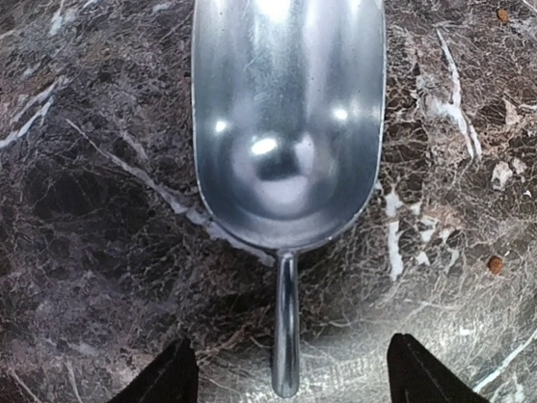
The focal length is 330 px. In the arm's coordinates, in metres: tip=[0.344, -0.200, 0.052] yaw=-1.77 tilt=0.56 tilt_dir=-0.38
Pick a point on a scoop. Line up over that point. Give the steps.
Scoop: pixel (288, 42)
Where the gripper would land: (284, 327)
Offset right in the picture ≈ -0.001 m
Offset up in the picture ≈ 0.097 m
Picture right, in the arm's axes = (cos(yaw), sin(yaw)) = (cos(-1.77), sin(-1.77)) = (-0.198, -0.980)
Picture up, in the arm's axes = (-sin(yaw), cos(yaw)) = (0.980, -0.198)
Move = offset right × picture right + offset up × picture up = -0.001 × (-0.198, -0.980) + 0.097 × (0.980, -0.198) = (0.095, -0.018) m
Goal = tip + move = (0.344, -0.200) + (0.095, -0.018) = (0.439, -0.218) m
Length of the move = √(0.095² + (-0.018)²) = 0.097 m
Lined up already (within 0.02 m)? 0.097 ≥ 0.02, so no
